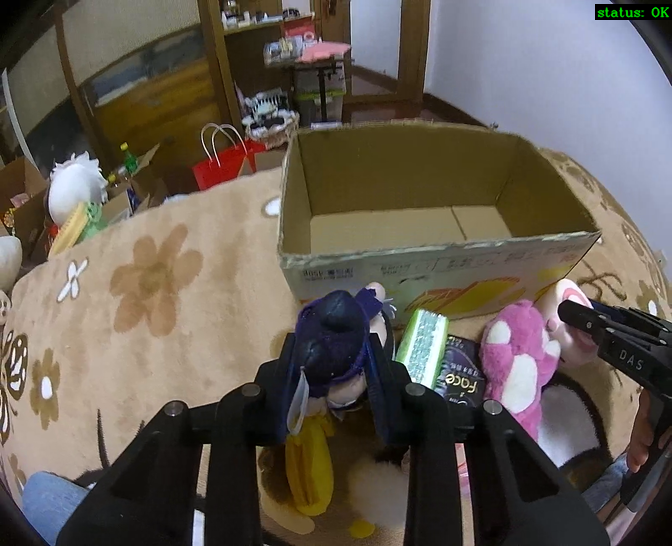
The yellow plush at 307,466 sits 94 millimeters from the camera.
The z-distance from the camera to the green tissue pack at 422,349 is 150 millimeters.
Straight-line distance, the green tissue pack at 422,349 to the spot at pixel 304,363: 87 millimeters.
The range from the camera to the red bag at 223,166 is 662 millimeters.
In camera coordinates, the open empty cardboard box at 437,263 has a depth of 127 millimeters.
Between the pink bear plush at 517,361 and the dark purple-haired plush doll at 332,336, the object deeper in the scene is the pink bear plush.
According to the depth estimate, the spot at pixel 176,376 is 190 millimeters from the camera.
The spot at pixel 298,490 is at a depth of 90 millimeters.
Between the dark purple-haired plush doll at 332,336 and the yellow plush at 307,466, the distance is 64 millimeters.
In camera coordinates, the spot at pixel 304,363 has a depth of 95 millimeters.
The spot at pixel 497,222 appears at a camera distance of 262 millimeters.
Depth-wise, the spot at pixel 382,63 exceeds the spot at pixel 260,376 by 1378 millimeters.
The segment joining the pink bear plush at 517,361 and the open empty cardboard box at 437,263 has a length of 103 millimeters.
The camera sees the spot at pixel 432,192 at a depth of 260 millimeters.
